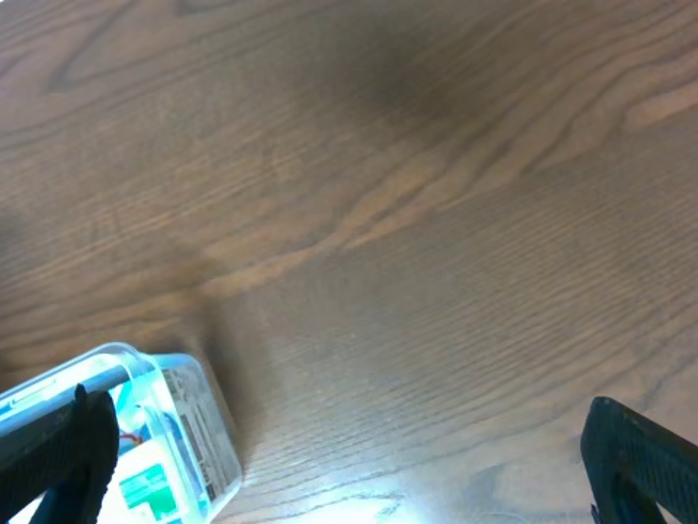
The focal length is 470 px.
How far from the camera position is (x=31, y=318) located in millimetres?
396

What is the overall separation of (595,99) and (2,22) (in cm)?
52.5

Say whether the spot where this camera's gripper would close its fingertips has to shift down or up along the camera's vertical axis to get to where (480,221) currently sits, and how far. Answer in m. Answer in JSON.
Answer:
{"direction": "up", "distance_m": 0.064}

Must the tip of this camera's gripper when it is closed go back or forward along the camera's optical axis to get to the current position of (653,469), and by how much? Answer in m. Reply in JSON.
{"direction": "back", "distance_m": 0.020}

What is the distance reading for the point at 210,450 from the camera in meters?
0.332

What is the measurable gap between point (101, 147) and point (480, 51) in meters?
0.325

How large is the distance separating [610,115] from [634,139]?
2.4cm

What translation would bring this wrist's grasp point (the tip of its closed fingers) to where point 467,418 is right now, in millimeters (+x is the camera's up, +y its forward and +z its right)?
(-76, 238, 84)

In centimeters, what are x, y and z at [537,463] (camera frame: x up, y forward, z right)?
(-13.8, 32.2, 12.9)

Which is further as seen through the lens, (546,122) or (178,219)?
(178,219)

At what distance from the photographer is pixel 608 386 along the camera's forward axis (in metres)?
0.321

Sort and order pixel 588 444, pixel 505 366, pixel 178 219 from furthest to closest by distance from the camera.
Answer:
1. pixel 178 219
2. pixel 505 366
3. pixel 588 444

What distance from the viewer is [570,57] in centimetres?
35.1

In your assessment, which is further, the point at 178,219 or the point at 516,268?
the point at 178,219

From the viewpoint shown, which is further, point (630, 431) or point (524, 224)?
point (524, 224)

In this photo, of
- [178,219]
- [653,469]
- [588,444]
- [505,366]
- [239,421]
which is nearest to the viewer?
[653,469]

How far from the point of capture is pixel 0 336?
1.307ft

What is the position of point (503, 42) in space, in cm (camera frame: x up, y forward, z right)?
(16.8, 36.0, 11.9)

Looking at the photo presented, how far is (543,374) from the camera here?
0.328 meters

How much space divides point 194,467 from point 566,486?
0.814 ft

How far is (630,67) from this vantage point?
1.125ft

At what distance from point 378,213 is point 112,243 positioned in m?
0.223

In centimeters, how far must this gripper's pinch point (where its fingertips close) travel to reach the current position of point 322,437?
27.0

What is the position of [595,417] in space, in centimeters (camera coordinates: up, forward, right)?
(-3.0, 9.2, 4.8)

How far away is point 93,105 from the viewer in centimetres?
41.1

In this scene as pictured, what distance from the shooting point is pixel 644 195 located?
0.331 meters

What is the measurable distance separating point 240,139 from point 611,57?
0.290 metres
